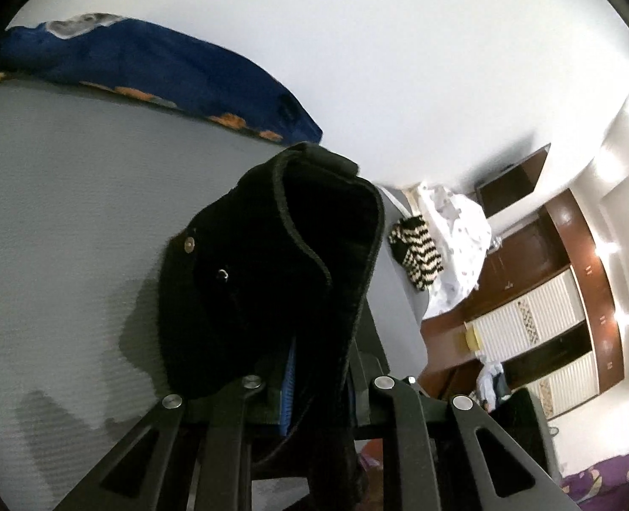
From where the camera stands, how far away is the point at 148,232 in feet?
0.759

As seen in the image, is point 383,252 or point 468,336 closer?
point 383,252

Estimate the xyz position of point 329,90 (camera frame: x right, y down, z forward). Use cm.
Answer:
(3.3, -38.4, 51.6)

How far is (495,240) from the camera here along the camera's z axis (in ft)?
8.448

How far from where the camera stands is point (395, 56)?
17.86 inches

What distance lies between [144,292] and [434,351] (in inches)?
103.98

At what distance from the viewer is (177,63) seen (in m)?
0.258

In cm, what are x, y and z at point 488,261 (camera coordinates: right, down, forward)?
(275.6, 7.1, 344.9)

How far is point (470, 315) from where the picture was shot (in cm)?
342.5

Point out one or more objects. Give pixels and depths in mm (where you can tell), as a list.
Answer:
- grey bed sheet [62,231]
- wooden wardrobe [547,307]
- black-and-cream striped cloth [416,248]: 890 mm
- black pants [273,264]

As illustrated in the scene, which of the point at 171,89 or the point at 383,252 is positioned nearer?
the point at 171,89

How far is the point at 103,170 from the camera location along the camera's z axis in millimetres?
208

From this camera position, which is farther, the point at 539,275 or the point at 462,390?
the point at 539,275

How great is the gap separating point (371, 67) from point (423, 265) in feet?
2.189

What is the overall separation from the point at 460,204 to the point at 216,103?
48.21 inches

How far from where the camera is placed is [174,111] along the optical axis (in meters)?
0.330

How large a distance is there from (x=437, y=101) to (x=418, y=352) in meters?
0.728

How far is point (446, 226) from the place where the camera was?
1.123 metres
